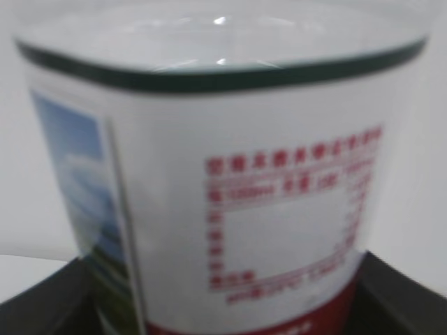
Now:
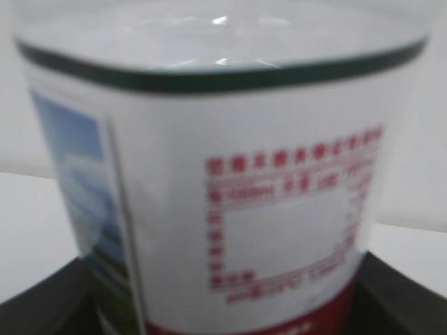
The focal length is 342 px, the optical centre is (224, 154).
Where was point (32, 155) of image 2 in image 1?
[38, 238]
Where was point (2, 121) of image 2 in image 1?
[14, 212]
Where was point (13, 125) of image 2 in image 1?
[23, 214]
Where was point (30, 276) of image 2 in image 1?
out of view
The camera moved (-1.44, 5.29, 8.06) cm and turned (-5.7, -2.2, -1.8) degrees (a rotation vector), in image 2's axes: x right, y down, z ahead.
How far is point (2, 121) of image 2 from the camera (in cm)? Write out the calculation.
In image 1: (14, 212)
Lens distortion: small
With the camera's turn undone = (14, 212) rotated by (5.7, 2.2, 1.8) degrees = (33, 170)
Disparity in y = 170 - 121 = 49 px
Pixels from centre = 170 - 154 = 16 px
Depth = (focal length × move down - pixels from centre × move ahead) / disparity = (342 × 5.29 - 16 × 8.06) / 49 = (1809.18 - 128.96) / 49 = 1680.22 / 49 = 34.3 cm
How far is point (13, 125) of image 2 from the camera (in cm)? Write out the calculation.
In image 1: (23, 214)
Lens distortion: small
With the camera's turn undone = (23, 214) rotated by (5.7, 2.2, 1.8) degrees = (41, 173)
Disparity in y = 173 - 125 = 48 px
Pixels from centre = 173 - 154 = 19 px
Depth = (focal length × move down - pixels from centre × move ahead) / disparity = (342 × 5.29 - 19 × 8.06) / 48 = (1809.18 - 153.14) / 48 = 1656.04 / 48 = 34.5 cm
